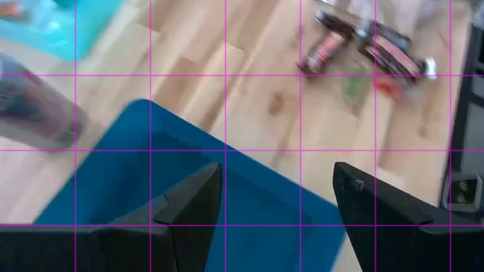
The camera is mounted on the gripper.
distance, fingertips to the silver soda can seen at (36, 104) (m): 0.249
